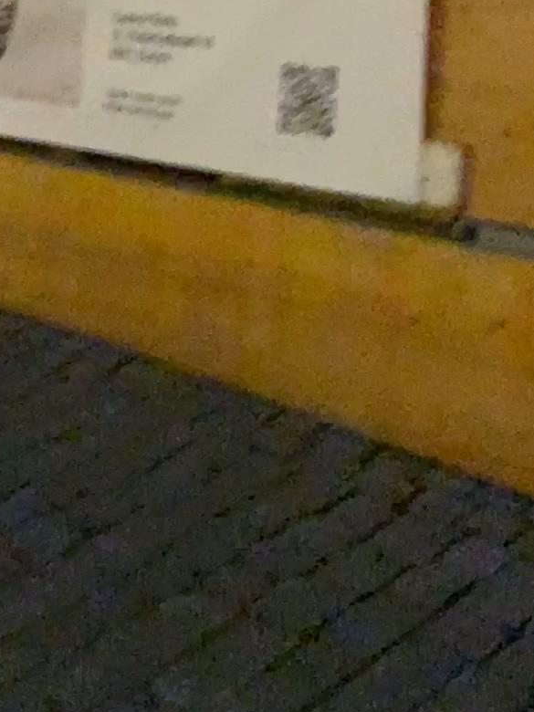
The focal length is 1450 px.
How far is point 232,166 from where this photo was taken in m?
3.49

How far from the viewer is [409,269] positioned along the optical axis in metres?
3.12

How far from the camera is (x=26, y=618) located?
99.4 inches

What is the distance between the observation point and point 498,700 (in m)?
2.38

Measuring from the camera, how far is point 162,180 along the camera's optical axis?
143 inches

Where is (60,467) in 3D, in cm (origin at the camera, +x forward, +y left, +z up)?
(309, 43, -23)

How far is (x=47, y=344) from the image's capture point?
3.78 metres

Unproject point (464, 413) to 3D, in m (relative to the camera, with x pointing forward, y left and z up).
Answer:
(3.11, -0.41, -0.12)

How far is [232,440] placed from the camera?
325 centimetres

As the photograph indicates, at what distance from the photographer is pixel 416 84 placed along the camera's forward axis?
10.2ft

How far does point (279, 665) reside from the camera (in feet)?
8.01
